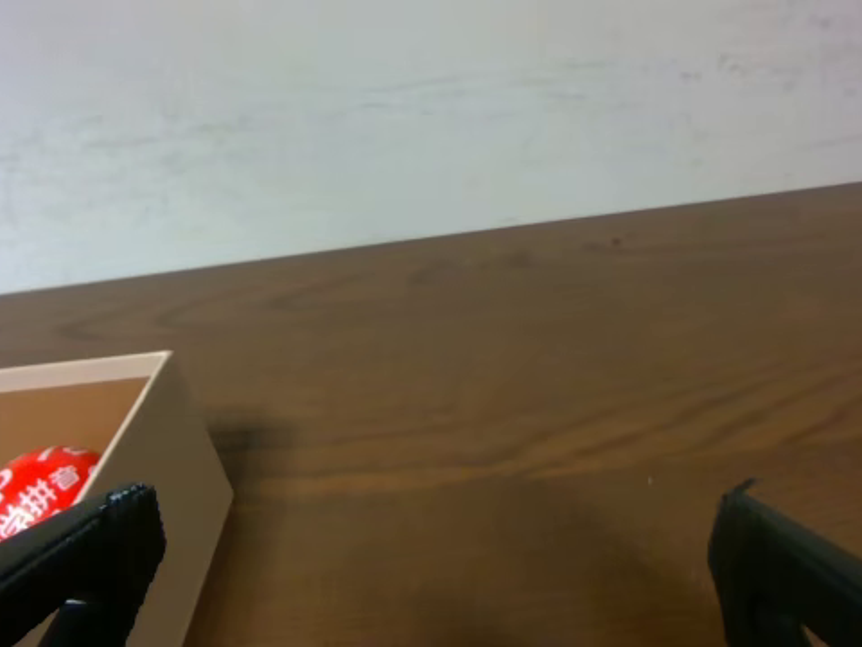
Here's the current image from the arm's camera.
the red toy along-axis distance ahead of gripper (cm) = 11.8
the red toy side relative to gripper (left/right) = left
